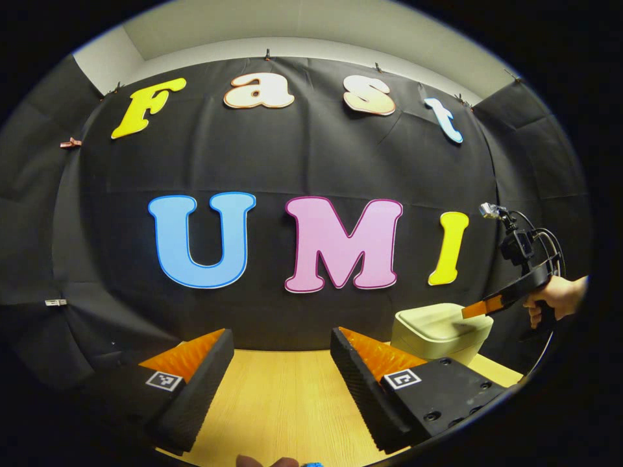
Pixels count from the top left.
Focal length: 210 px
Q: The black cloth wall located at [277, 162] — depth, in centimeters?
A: Approx. 55.6 cm
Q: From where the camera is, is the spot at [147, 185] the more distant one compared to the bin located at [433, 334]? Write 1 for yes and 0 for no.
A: 1
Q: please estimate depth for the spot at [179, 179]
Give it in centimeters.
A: Approx. 49.6 cm
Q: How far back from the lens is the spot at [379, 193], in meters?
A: Approx. 0.617 m
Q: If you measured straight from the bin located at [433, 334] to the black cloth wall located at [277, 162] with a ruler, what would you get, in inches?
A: Approx. 24.1 in
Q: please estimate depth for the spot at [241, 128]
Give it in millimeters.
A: Approx. 535 mm
